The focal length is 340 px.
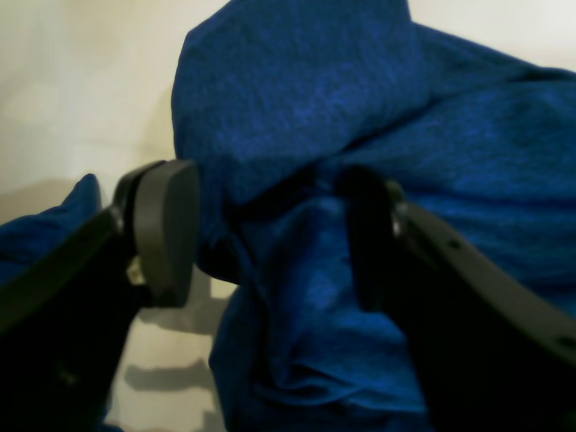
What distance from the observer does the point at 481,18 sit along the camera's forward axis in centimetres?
13.6

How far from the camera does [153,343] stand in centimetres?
18.3

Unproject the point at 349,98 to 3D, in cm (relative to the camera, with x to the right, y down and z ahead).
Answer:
(2.4, -4.6, 13.5)

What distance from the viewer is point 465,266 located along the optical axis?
0.225 feet

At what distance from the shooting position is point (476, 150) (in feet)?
0.434

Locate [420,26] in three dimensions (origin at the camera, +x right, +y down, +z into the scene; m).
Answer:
(0.052, -0.075, 0.136)

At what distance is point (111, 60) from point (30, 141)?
0.236 feet

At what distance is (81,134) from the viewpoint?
181mm

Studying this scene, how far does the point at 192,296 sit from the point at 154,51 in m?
0.128

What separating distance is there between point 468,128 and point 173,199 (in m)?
0.112

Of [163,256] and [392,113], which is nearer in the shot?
[163,256]

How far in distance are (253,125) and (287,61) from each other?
0.029 metres

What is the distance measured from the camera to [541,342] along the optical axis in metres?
0.051

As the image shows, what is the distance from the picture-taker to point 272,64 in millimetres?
136

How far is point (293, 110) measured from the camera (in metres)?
0.136

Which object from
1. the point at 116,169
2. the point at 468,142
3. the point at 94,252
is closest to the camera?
the point at 94,252

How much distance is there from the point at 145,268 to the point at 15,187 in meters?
0.175

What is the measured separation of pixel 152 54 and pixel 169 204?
4.70 inches

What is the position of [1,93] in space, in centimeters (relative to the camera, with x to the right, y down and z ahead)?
(-17.2, -7.3, 19.0)

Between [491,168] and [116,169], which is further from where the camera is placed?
[116,169]

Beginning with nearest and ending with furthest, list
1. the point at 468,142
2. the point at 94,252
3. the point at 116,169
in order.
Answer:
the point at 94,252 < the point at 468,142 < the point at 116,169

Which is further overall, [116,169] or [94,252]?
[116,169]

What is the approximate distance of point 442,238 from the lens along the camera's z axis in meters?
0.078
